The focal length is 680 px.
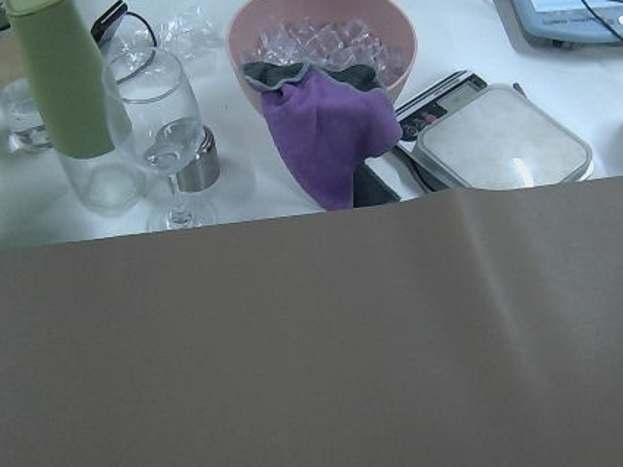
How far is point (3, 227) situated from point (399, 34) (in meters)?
0.452

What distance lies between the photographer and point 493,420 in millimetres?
473

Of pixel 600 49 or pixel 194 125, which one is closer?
pixel 194 125

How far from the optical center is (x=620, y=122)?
77.9cm

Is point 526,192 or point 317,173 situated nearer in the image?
point 526,192

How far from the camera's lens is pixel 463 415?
0.476 metres

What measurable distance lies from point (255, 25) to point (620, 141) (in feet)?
1.403

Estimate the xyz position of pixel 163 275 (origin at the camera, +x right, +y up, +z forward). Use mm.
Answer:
(-116, -34, 545)

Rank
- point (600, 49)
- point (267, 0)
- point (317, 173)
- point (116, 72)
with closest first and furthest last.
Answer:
point (116, 72) < point (317, 173) < point (267, 0) < point (600, 49)

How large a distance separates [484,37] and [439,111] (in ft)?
0.587

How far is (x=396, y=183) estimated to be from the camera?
2.354 feet

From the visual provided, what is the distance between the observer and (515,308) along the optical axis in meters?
0.525

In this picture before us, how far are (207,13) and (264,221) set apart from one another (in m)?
0.418

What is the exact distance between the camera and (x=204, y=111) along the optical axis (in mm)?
791

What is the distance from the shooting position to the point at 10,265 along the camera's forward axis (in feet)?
1.809

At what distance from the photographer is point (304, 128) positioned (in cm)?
65.9

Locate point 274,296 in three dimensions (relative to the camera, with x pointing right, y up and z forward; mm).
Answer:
(-28, -49, 533)

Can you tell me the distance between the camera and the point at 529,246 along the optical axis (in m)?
0.559

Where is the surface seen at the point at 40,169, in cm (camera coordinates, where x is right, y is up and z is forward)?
(-28.3, 6.7, 74.2)

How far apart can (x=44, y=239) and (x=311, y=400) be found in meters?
0.351

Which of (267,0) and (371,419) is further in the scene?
(267,0)

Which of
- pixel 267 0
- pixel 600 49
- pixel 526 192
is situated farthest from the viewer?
pixel 600 49

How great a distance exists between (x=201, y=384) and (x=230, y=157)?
1.060 ft
